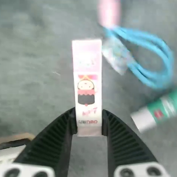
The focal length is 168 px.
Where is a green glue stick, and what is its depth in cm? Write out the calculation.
Position in the image: (167, 106)
Endpoints: (161, 96), (171, 117)
Apparent size = √((171 − 161)² + (117 − 96)²) = 23 px
Real size ≈ 2.7 cm
Depth = focal length × real size / apparent size = 168 × 2.7 / 23 = 19.7 cm
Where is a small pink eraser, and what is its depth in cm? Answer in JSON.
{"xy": [86, 83], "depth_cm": 11.3}
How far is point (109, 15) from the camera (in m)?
0.175
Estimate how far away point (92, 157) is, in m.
0.220
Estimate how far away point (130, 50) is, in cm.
18.7
